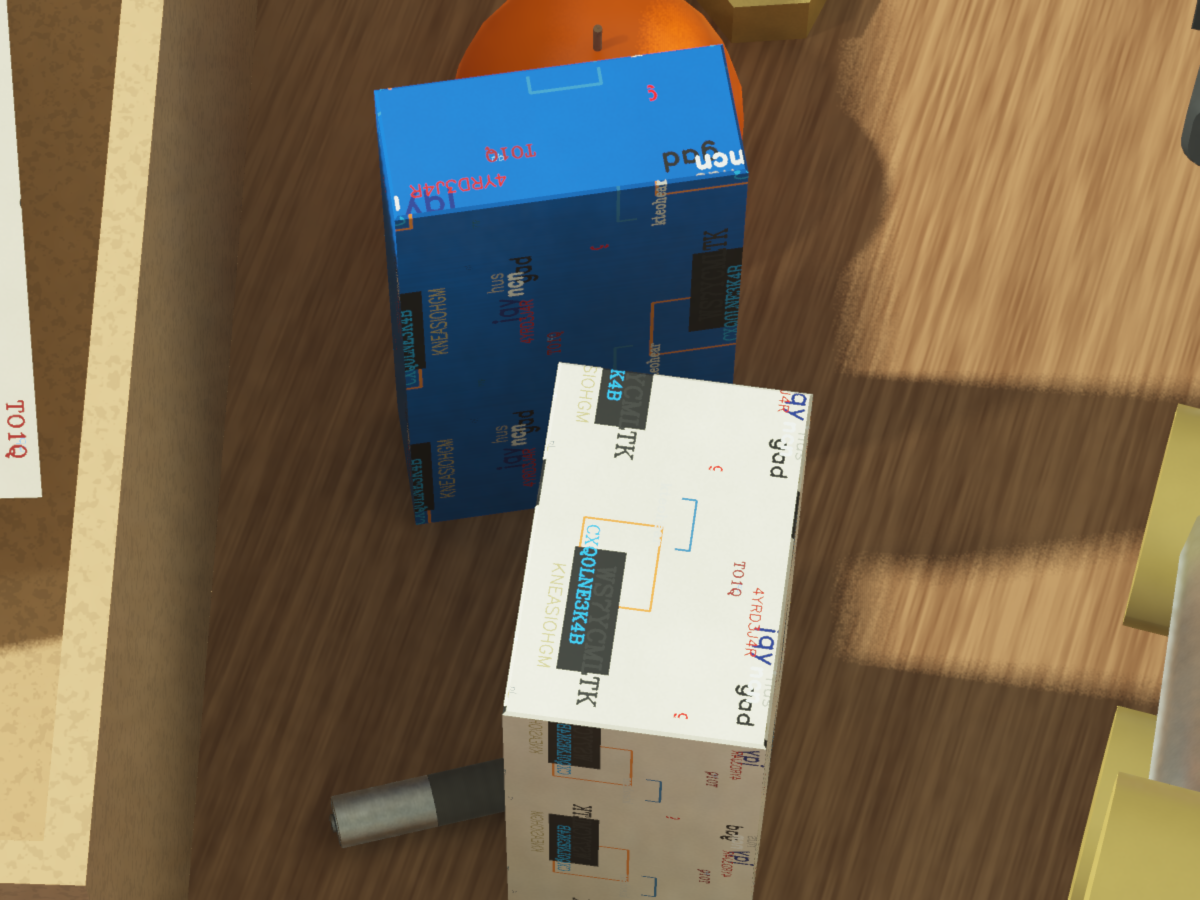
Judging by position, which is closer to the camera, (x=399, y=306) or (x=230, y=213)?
(x=399, y=306)

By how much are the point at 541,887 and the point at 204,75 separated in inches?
9.08

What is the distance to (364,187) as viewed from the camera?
1.309m

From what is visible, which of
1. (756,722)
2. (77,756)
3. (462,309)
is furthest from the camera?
(462,309)

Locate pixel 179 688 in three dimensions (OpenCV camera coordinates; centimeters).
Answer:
(-10.9, 6.2, 117.1)

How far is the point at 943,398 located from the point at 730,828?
0.699ft

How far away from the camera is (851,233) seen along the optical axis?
1303 mm

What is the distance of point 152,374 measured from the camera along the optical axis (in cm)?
108.1

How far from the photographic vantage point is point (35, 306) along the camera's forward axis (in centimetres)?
128.7

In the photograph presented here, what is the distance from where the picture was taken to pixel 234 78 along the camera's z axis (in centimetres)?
127.0

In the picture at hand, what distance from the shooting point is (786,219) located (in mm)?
1305

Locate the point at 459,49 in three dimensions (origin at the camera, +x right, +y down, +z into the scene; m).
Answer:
(-0.042, -0.118, 1.330)

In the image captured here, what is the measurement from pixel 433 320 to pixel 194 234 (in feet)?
0.228

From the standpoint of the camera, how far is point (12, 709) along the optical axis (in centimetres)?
123.2

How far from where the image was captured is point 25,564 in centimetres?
125.1

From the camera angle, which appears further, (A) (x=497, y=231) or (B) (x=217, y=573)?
(B) (x=217, y=573)

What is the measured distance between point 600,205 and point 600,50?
0.450 feet
